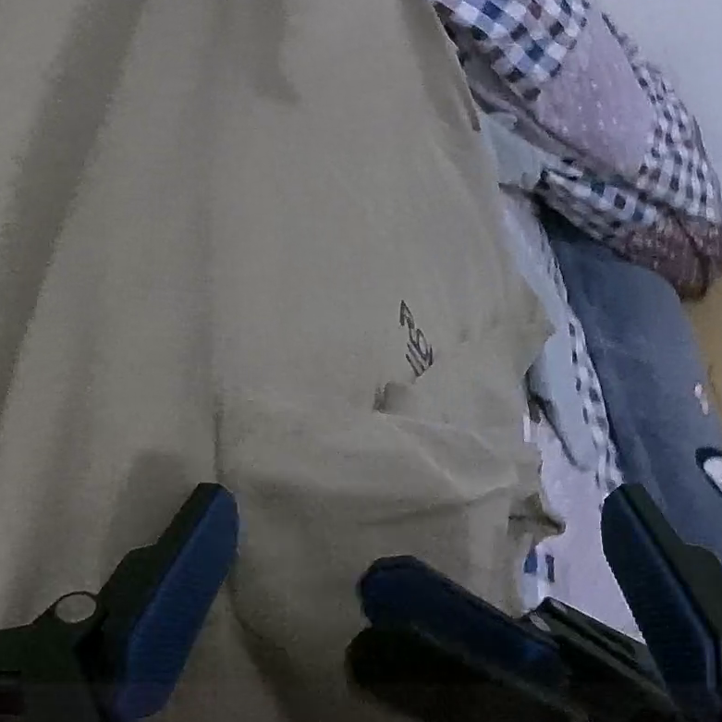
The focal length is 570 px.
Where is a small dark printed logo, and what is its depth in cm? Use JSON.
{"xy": [417, 352], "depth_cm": 29.3}
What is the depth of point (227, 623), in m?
0.127
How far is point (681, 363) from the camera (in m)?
0.923
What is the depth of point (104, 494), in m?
0.109
